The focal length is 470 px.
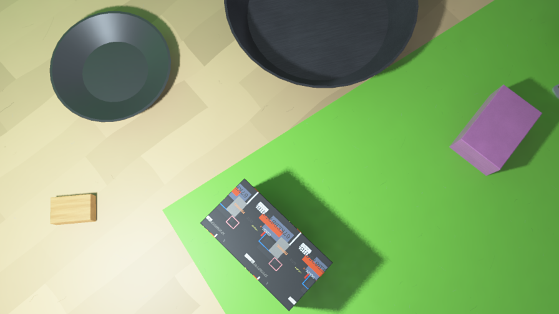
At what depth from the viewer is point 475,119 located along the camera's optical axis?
0.56 m

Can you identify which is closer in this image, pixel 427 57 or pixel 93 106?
pixel 93 106

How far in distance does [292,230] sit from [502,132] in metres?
0.28

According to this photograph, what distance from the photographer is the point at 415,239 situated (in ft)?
1.84

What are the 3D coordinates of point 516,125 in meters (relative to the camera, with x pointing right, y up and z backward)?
(0.279, 0.037, -0.559)

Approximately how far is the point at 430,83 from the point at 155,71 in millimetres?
350

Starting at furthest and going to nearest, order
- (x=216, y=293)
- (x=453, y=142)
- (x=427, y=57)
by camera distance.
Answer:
(x=427, y=57), (x=453, y=142), (x=216, y=293)

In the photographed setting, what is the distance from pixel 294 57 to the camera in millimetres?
608

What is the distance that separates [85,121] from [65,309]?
22.3cm

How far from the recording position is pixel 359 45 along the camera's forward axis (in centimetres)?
61.4

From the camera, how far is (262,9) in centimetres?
62.3

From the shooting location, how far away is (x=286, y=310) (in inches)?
21.27

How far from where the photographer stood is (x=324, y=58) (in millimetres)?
609

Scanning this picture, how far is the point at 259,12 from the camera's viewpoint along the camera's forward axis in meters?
0.62

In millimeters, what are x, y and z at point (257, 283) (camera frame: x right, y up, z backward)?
(-25, -146, -546)

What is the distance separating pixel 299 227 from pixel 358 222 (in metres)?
0.07

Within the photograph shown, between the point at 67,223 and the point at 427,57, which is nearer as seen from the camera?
the point at 67,223
